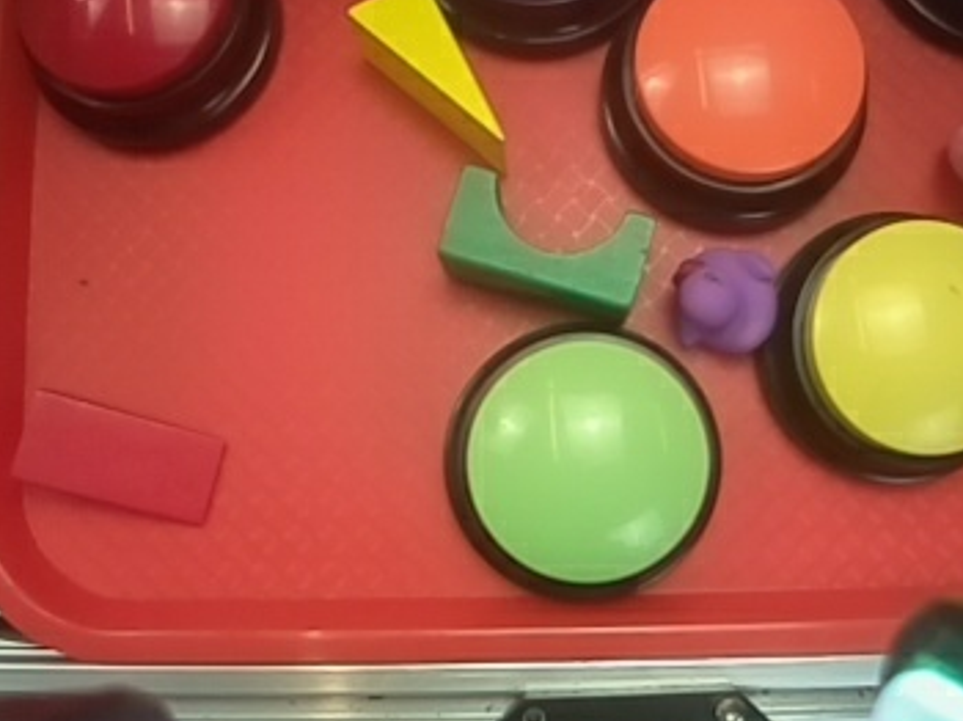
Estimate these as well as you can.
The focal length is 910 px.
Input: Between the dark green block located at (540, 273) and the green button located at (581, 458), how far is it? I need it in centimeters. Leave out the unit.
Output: 5.6
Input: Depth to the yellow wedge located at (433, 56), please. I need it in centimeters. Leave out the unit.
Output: 27.2
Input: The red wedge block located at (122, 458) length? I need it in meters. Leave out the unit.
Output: 0.062
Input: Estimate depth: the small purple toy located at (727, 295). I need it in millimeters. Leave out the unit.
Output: 270
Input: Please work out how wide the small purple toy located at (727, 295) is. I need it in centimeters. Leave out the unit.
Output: 3.1
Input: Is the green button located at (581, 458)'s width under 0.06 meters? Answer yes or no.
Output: no
